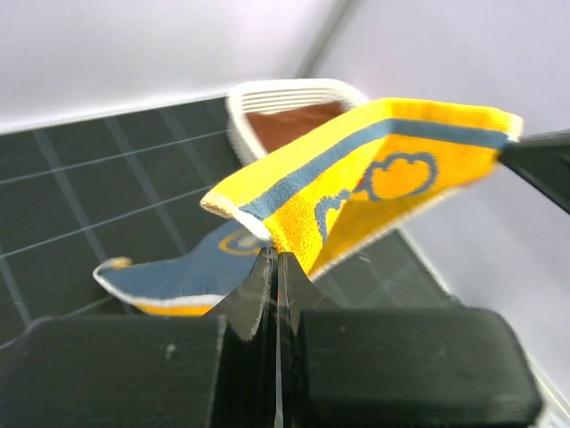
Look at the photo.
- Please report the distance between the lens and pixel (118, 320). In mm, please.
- I'd estimate 34 mm.
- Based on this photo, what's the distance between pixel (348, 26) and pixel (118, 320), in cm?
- Around 88.3 cm, point to point.
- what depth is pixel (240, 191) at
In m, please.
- Somewhere near 0.147 m.
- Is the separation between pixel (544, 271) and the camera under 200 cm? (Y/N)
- Y
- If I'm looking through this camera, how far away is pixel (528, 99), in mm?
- Estimated at 601 mm.
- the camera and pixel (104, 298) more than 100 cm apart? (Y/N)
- N
